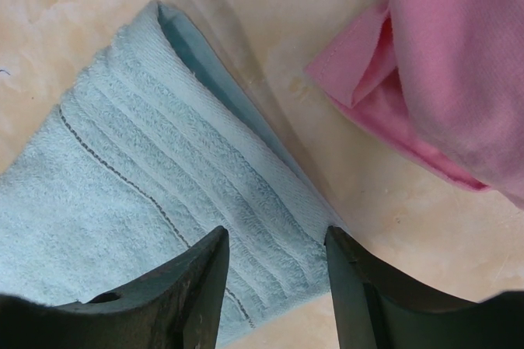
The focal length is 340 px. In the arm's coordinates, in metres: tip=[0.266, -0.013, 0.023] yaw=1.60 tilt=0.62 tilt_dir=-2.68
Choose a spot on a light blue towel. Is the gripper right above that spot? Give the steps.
Light blue towel: pixel (144, 166)
Going straight down, the gripper lands at: (285, 224)
Gap right in the image: about -0.070 m
Gap up in the image: about 0.023 m
Image right, in the arm's axes = (cos(yaw), sin(yaw)) = (cos(1.60), sin(1.60)) = (-0.029, 1.000)
Image up, in the arm's axes = (-sin(yaw), cos(yaw)) = (-1.000, -0.029)
Move = gap right * image right + gap up * image up = -0.070 * (-0.029, 1.000) + 0.023 * (-1.000, -0.029) = (-0.021, -0.071) m
Target = tip + move = (0.266, -0.013) + (-0.021, -0.071) = (0.245, -0.084) m
Distance to move = sqrt((-0.021)^2 + (-0.071)^2) = 0.074 m
Lined up (within 0.02 m)? 0.074 >= 0.02, so no
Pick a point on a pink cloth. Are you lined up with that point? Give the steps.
Pink cloth: pixel (493, 106)
Going straight down, the gripper lands at: (285, 224)
Gap right in the image: about 0.065 m
Gap up in the image: about 0.060 m
Image right, in the arm's axes = (cos(yaw), sin(yaw)) = (cos(1.60), sin(1.60)) = (-0.029, 1.000)
Image up, in the arm's axes = (-sin(yaw), cos(yaw)) = (-1.000, -0.029)
Move = gap right * image right + gap up * image up = 0.065 * (-0.029, 1.000) + 0.060 * (-1.000, -0.029) = (-0.062, 0.063) m
Target = tip + move = (0.266, -0.013) + (-0.062, 0.063) = (0.204, 0.050) m
Distance to move = sqrt((-0.062)^2 + 0.063^2) = 0.088 m
Lined up (within 0.02 m)? 0.088 >= 0.02, so no
